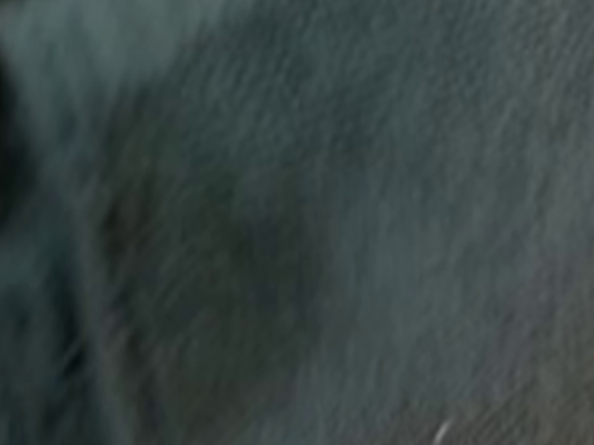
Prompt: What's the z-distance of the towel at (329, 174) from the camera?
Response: Roughly 14cm from the viewpoint.

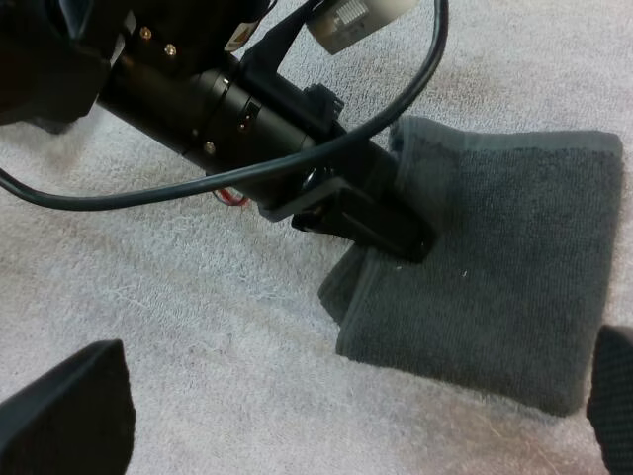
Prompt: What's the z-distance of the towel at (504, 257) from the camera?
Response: Roughly 33cm from the viewpoint.

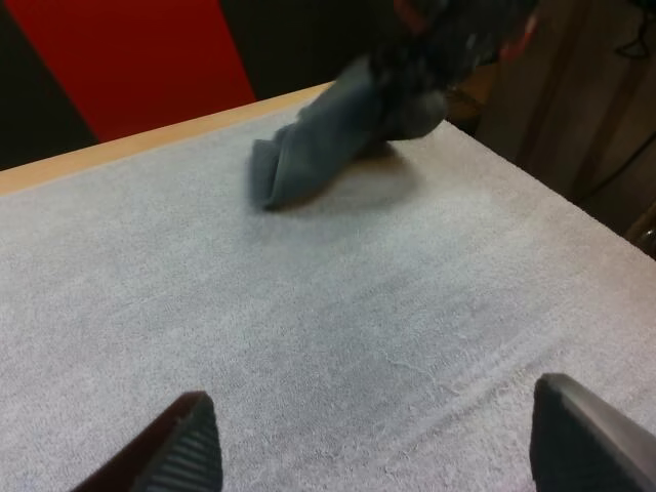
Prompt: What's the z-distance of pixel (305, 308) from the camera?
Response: Roughly 54cm from the viewpoint.

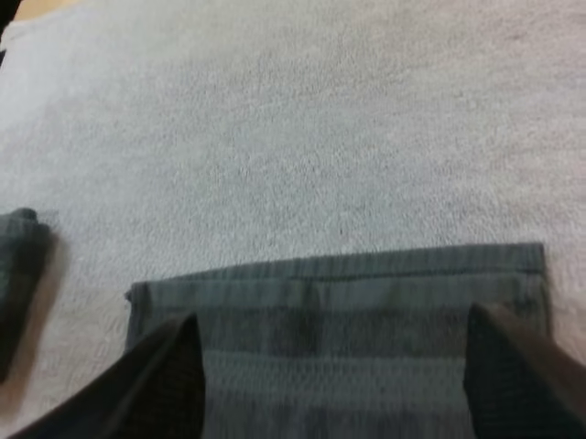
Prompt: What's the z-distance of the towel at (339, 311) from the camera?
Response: Roughly 34cm from the viewpoint.

